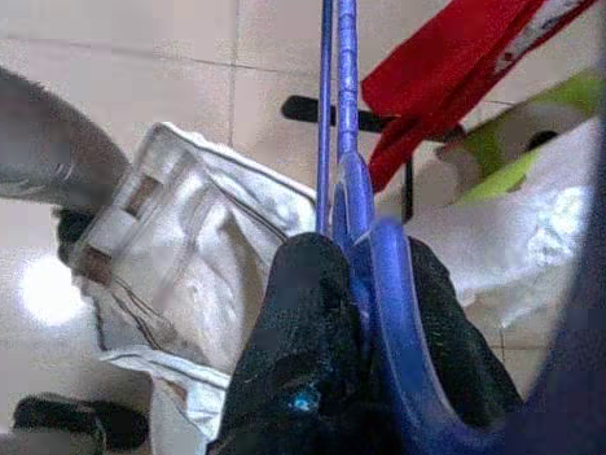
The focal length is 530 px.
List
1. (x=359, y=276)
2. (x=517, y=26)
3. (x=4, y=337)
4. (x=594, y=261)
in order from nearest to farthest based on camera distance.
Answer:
(x=594, y=261), (x=359, y=276), (x=517, y=26), (x=4, y=337)

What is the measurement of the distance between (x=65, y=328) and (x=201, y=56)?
1.693ft

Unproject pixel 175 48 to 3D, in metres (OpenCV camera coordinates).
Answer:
(-0.228, -0.321, 0.932)

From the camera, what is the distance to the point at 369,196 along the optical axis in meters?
0.102

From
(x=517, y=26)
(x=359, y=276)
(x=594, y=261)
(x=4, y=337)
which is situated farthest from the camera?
(x=4, y=337)

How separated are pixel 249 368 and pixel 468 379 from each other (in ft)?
0.085

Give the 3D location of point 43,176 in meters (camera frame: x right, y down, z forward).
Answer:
(-0.184, -0.036, 0.372)

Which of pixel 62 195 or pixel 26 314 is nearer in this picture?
pixel 62 195

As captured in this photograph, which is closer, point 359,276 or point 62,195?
point 359,276

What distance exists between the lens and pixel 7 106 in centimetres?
32.4

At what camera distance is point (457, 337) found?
0.064 m

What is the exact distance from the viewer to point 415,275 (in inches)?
2.95

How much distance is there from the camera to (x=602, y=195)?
0.159 feet

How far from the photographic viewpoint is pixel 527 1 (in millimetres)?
380

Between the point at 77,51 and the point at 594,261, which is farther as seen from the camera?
the point at 77,51

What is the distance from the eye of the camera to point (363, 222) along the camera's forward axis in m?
0.090

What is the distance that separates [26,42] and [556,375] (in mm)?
1006

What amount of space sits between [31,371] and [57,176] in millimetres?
446

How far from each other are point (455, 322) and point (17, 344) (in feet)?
2.584

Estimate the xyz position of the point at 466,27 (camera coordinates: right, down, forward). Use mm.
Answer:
(131, -159, 408)

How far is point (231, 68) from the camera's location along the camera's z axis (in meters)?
0.949

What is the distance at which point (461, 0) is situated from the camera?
400 millimetres
